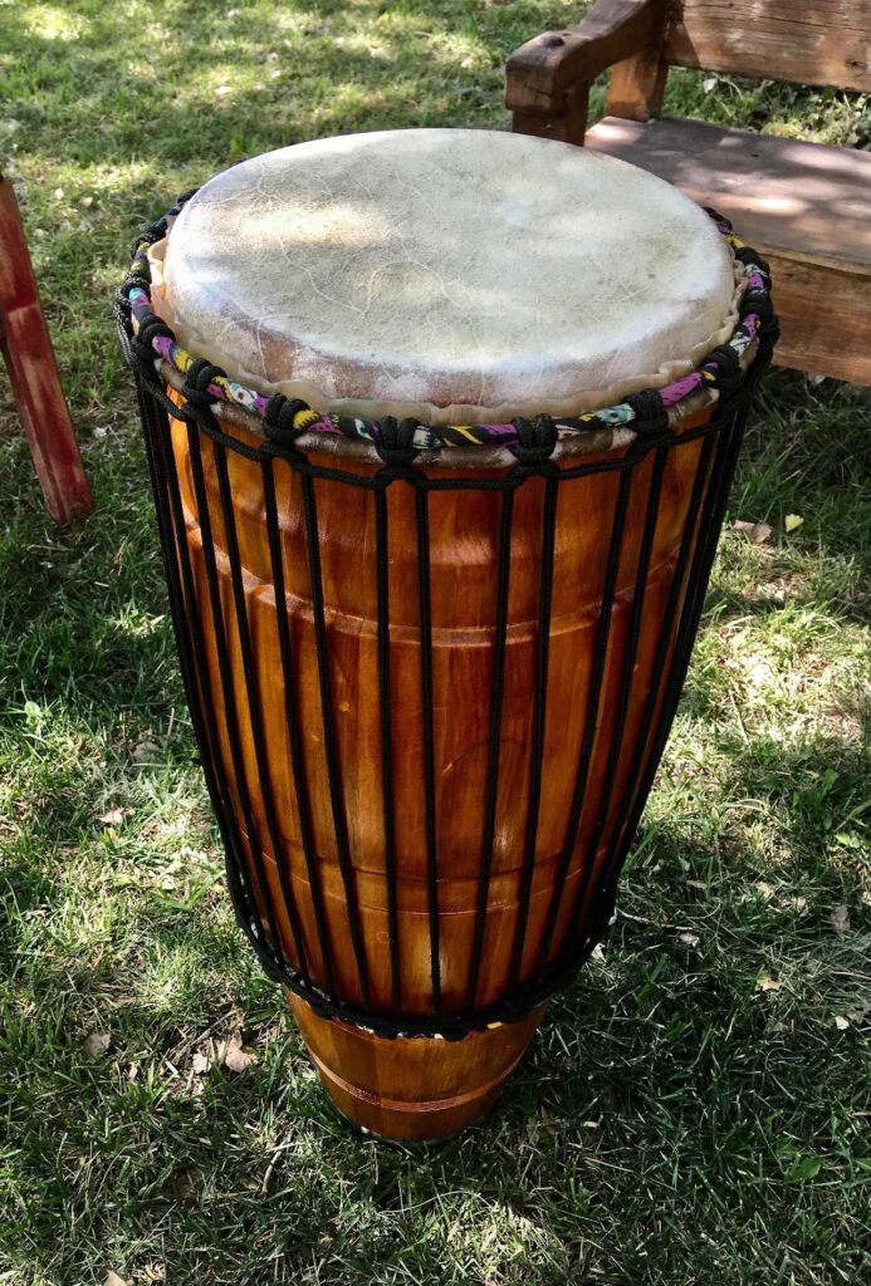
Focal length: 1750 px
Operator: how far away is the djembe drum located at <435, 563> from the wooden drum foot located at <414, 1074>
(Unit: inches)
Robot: 19.1 inches.
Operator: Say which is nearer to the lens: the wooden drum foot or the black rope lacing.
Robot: The black rope lacing.
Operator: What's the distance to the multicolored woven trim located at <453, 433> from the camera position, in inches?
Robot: 35.8 inches.
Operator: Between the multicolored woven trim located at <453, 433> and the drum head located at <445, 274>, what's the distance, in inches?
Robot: 5.3 inches.
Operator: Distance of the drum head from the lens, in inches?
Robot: 39.2 inches.
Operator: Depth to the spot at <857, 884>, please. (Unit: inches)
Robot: 61.5 inches.
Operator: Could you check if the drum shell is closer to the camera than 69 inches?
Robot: Yep.
